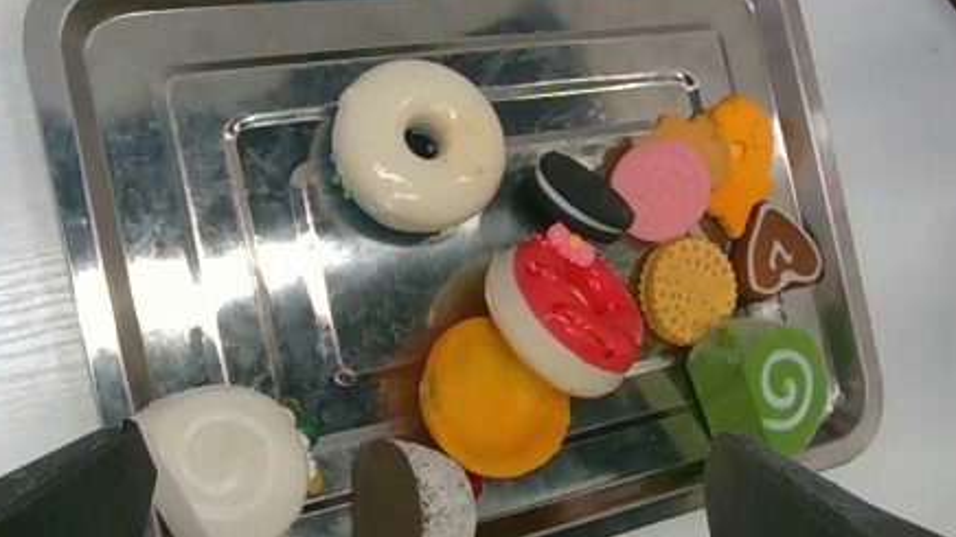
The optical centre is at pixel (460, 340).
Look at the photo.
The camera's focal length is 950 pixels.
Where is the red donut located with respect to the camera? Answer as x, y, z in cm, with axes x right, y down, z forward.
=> (3.7, -1.4, 35.0)
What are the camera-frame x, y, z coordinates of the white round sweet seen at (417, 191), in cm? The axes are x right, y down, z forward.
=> (-1.6, -5.6, 36.0)
